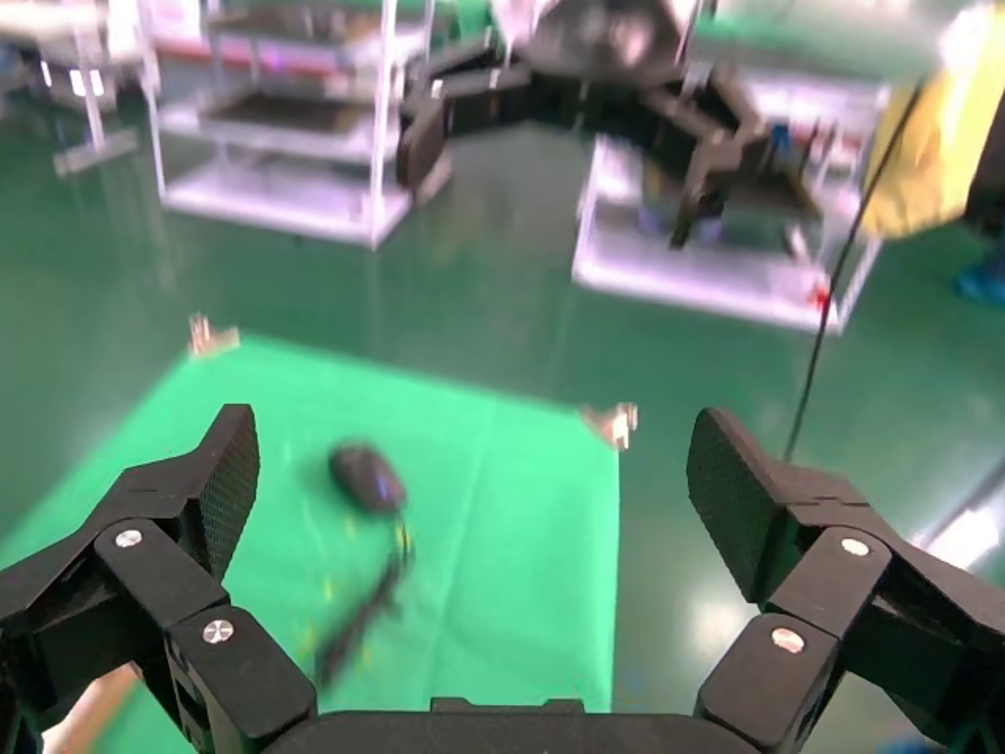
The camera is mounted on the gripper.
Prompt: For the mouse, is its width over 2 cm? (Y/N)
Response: Y

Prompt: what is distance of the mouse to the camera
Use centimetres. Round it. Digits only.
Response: 69

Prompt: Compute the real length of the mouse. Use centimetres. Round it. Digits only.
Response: 9

